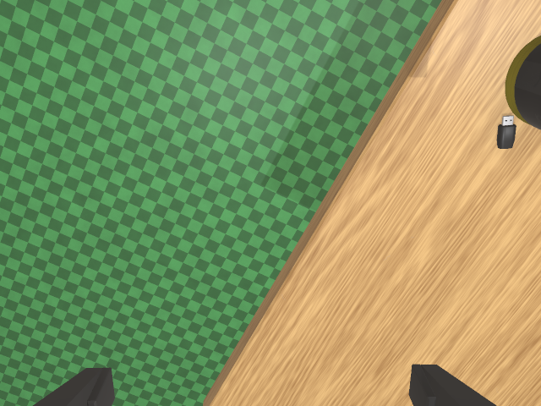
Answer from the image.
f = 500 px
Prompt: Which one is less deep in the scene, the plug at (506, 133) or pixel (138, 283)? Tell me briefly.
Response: The plug at (506, 133).

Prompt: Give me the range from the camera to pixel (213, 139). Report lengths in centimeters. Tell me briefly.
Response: 110.2 cm or so.

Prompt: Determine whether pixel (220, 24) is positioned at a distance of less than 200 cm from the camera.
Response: yes

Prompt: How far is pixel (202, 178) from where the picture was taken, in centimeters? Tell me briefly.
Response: It's 113.6 cm away.

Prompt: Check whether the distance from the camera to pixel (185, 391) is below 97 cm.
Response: no

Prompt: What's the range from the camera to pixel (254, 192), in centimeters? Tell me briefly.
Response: Approximately 115.0 cm.

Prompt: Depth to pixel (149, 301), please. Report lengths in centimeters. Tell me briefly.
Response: Around 125.9 cm.

